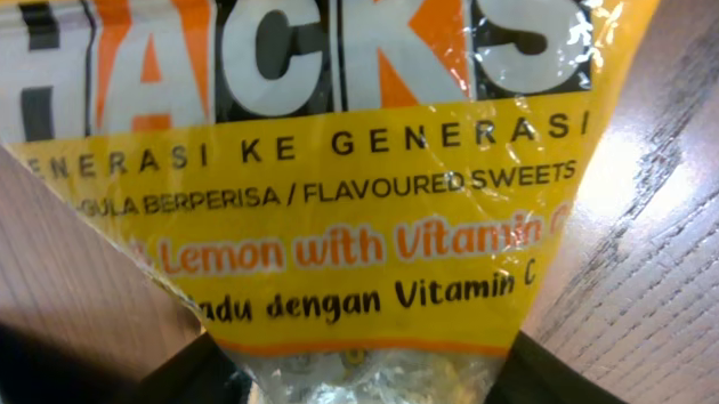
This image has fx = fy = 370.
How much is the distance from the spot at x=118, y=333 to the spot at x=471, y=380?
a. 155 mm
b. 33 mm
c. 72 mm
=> a. 155 mm
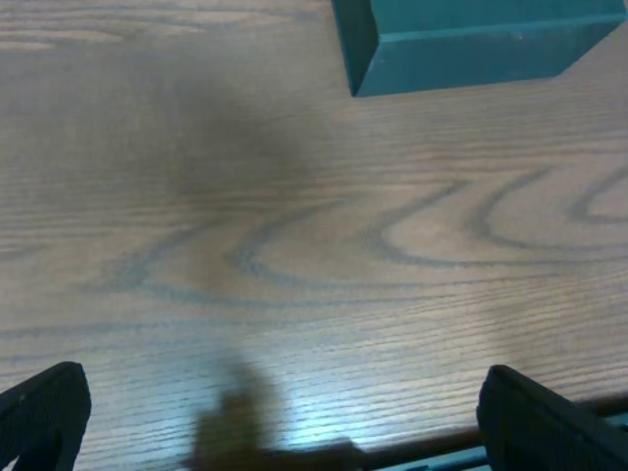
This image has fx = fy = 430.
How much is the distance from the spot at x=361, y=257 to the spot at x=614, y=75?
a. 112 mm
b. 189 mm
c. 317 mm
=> c. 317 mm
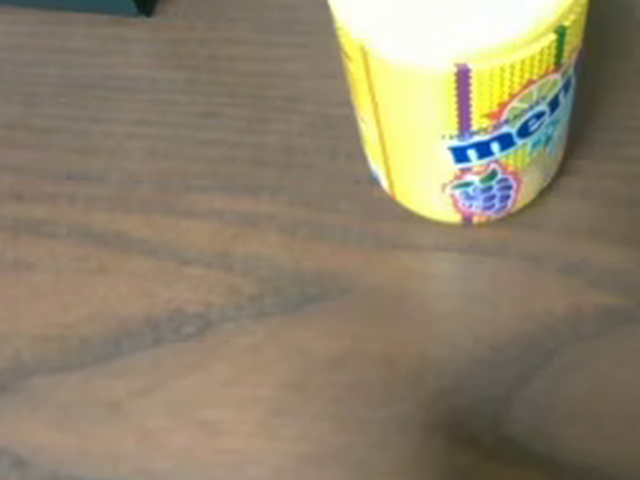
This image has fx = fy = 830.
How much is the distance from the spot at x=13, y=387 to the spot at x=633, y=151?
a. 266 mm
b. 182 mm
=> b. 182 mm
